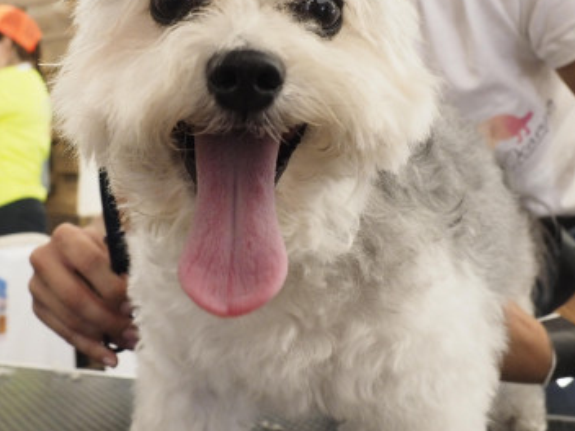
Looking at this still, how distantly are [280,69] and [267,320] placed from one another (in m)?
0.21

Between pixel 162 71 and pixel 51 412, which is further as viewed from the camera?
pixel 51 412

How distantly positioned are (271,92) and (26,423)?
2.27ft

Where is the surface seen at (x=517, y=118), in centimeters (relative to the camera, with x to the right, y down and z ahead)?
(32, -14, 112)

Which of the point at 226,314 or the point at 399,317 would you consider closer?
the point at 226,314

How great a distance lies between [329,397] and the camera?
65cm

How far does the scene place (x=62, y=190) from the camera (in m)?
3.53

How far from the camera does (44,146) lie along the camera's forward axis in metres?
2.95

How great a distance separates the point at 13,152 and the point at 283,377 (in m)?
2.54

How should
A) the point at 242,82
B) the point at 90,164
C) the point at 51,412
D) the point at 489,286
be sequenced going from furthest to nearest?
the point at 51,412 → the point at 489,286 → the point at 90,164 → the point at 242,82

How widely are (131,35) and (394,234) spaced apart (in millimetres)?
274

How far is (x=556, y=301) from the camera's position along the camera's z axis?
1.27 m

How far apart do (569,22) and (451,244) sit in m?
0.41

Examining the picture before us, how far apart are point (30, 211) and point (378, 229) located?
264 centimetres

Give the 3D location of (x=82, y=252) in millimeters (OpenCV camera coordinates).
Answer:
(-281, 51, 1000)

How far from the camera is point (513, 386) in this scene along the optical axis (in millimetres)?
1131

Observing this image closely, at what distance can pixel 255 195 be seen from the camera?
55cm

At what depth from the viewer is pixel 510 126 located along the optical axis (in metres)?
1.12

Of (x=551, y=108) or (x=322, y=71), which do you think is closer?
(x=322, y=71)

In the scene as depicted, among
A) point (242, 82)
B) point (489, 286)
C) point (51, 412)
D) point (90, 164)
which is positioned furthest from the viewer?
point (51, 412)

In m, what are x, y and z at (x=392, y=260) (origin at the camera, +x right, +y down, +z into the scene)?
(0.08, 0.04, 0.62)

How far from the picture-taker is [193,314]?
633 mm

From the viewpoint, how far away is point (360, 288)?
62cm
